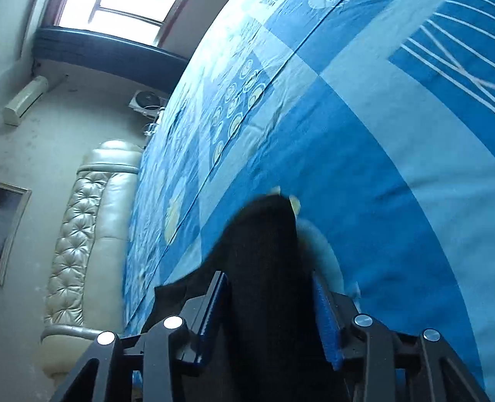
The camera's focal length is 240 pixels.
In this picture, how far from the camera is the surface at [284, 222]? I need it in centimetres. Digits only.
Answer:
12.2
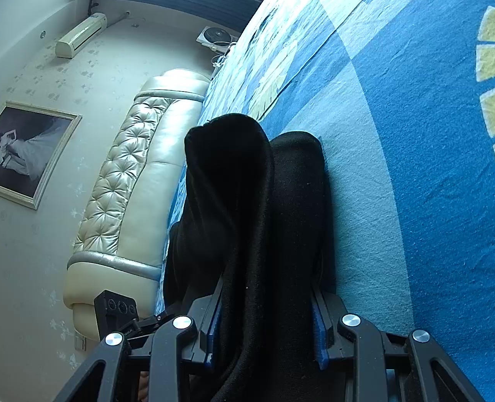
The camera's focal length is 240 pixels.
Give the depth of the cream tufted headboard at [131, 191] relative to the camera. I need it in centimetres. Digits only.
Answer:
124.7
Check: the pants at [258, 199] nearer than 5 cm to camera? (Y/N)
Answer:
N
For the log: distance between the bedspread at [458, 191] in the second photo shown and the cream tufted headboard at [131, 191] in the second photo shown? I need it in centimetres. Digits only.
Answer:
140.2
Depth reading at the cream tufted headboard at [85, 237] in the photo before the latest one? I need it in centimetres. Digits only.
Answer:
129.3
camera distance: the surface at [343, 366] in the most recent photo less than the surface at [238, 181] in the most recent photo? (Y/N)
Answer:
Y
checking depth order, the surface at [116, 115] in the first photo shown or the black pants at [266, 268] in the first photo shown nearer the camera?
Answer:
black pants at [266, 268] in the first photo shown
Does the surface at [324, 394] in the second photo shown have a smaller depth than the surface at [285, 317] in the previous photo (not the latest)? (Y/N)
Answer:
Y
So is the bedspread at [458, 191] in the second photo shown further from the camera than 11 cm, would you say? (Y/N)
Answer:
N
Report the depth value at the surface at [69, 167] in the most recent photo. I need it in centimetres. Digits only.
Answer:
138.7
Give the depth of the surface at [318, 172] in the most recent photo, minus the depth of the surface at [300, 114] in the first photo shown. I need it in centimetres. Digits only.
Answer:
-4.1
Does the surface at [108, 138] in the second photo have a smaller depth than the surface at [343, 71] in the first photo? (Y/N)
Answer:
N
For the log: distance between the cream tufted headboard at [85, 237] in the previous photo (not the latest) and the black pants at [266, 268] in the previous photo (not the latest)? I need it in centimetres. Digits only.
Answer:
162.2
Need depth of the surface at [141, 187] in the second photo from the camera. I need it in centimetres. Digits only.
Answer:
125.9
